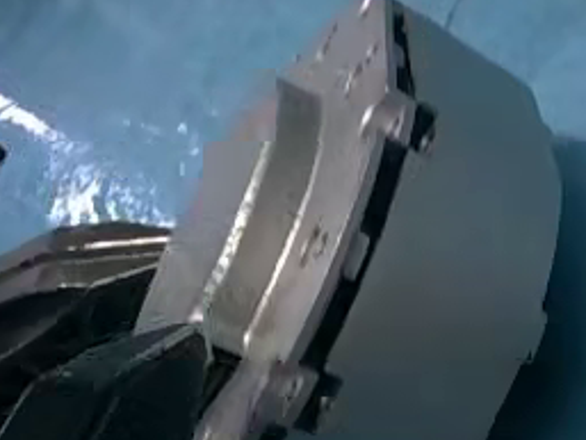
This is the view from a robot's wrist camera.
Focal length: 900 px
As for point [172, 347] and the housing at pixel [422, 318], the farther away is the housing at pixel [422, 318].
As for point [578, 83] and point [147, 108], the farther away is point [147, 108].
As for point [407, 297] and point [536, 78], the farther away is point [536, 78].
As for point [133, 94] and point [584, 302], the farther away is point [133, 94].
The vector from the housing at pixel [422, 318] to point [407, 297] has a length of 0.4 cm.
